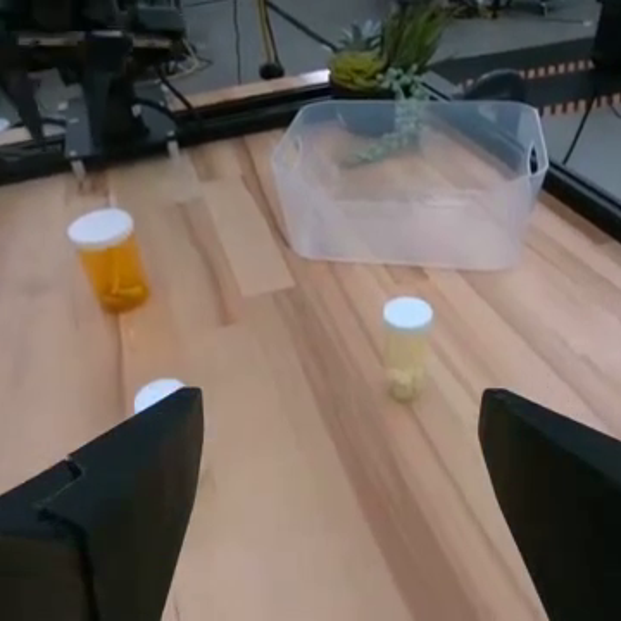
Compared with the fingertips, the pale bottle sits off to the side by 0.05 meters to the right.
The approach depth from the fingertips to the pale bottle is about 0.18 meters.
